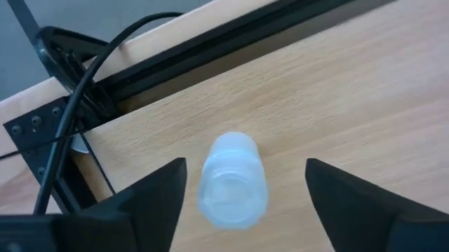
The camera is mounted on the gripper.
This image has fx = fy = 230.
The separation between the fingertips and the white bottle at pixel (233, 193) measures 18 mm.
